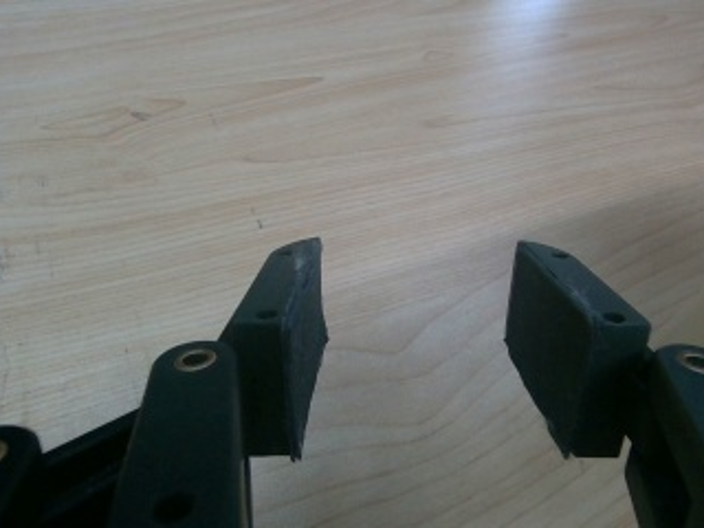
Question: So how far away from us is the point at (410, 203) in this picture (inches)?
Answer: 8.2 in

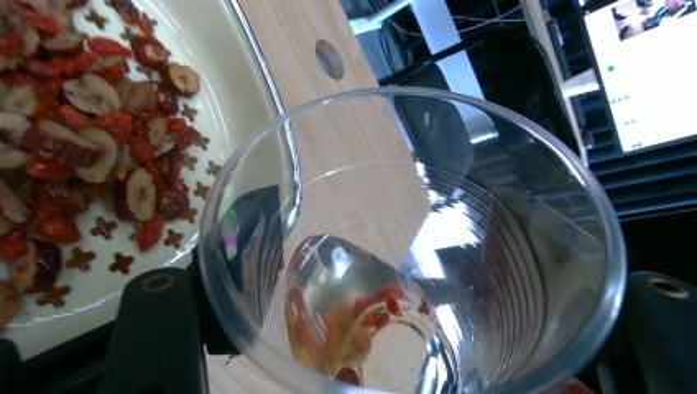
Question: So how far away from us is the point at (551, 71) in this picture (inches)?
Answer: 30.7 in

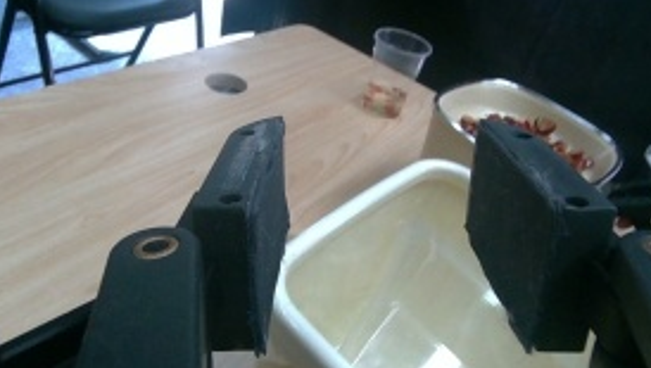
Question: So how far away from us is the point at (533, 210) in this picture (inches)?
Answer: 3.2 in

